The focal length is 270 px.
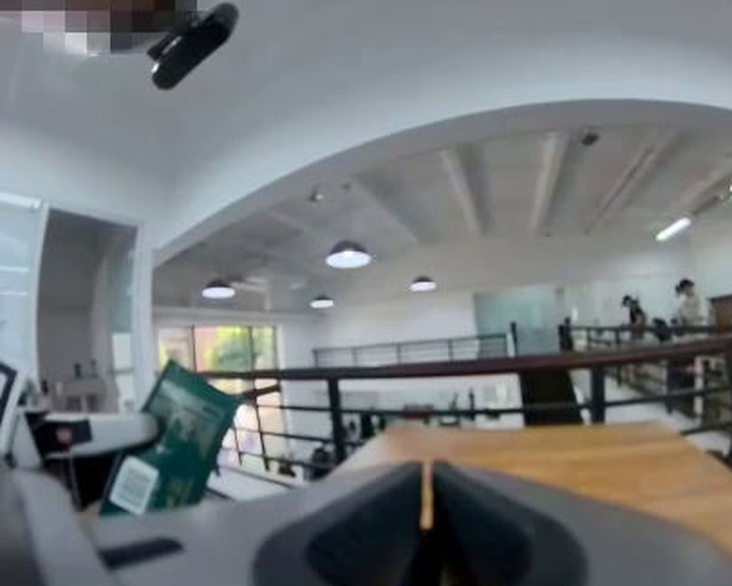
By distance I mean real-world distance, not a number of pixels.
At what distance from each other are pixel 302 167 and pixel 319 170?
0.097 metres

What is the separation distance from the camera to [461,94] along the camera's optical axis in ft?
3.866

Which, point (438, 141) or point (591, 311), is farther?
point (591, 311)

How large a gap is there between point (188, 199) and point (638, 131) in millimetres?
5097

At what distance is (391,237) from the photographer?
20.433 ft

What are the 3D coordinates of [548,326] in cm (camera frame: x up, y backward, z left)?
(-65.6, -496.3, -389.5)

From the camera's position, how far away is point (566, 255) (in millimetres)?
4902

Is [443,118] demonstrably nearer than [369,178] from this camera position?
Yes

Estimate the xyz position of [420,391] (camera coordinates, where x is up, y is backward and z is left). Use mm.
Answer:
(-2313, -6018, -1225)

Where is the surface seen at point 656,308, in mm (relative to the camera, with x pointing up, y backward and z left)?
(-126, -3642, -5917)

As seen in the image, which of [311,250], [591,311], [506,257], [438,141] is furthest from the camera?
[311,250]

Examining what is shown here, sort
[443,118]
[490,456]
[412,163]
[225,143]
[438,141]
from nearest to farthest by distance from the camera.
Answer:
1. [490,456]
2. [443,118]
3. [438,141]
4. [225,143]
5. [412,163]

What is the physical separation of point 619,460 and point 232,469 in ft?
8.099

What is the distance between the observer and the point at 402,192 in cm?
461.5

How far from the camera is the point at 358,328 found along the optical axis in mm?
7023

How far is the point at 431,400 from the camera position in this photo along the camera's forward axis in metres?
5.889

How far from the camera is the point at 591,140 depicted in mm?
1906

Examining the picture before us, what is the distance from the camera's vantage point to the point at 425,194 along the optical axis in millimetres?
4663

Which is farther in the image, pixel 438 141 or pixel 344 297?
pixel 344 297

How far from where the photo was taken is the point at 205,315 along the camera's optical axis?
18.553ft

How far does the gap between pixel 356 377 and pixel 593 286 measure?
577.3 centimetres

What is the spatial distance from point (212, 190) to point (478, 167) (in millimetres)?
3604

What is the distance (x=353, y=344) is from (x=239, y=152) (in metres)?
5.587
